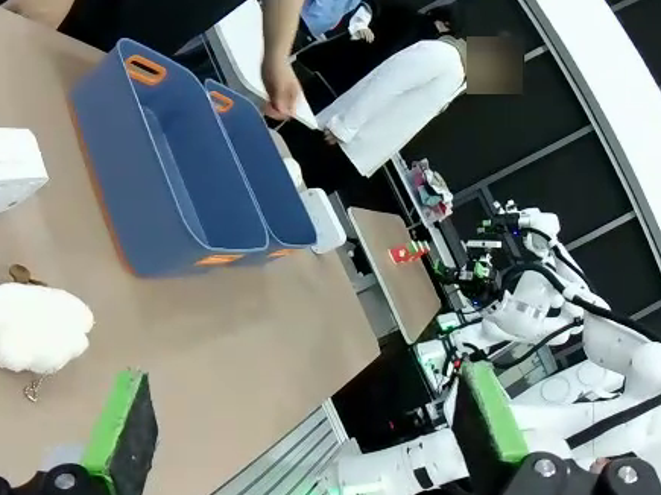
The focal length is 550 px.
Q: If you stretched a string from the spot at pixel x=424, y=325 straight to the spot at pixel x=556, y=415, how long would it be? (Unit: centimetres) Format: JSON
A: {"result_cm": 148.6}
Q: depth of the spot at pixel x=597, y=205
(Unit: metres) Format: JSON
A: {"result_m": 3.971}
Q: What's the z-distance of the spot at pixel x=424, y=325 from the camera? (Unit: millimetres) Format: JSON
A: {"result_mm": 2398}
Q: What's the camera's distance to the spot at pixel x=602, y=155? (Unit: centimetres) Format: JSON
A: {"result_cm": 394.1}
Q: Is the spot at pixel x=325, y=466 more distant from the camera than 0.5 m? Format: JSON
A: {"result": true}
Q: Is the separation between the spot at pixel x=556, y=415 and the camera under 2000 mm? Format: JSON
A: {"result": true}
